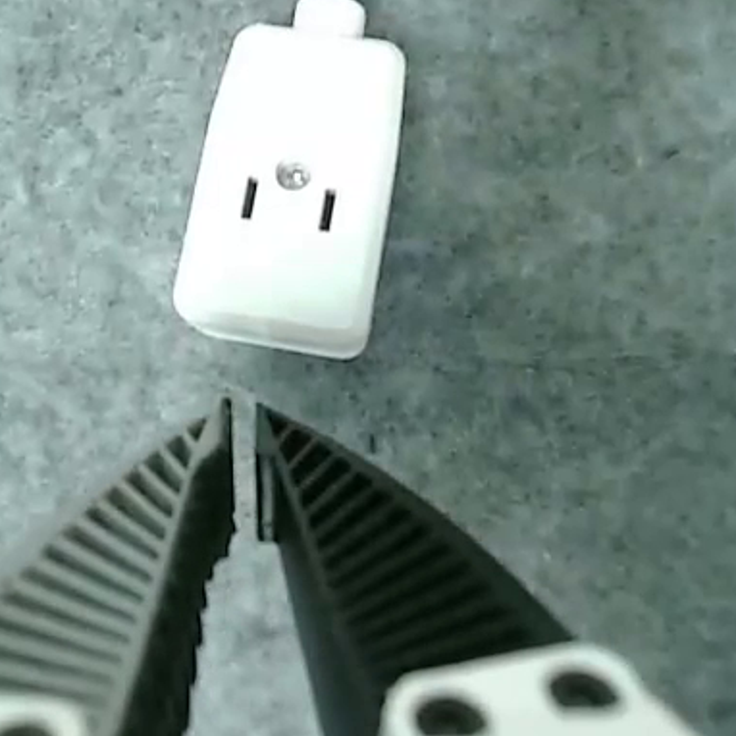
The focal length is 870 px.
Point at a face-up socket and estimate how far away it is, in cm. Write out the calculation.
Location: (291, 201)
Opposite edges: (202, 153), (392, 186)
Size in the image = √((392 - 202)² + (186 - 153)²) = 193 px
Actual size ≈ 3.0 cm
Depth = focal length × actual size / size in the image = 870 × 3.0 / 193 = 13.5 cm
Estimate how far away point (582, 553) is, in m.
0.146
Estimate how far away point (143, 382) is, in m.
0.154
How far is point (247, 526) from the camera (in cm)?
15.1
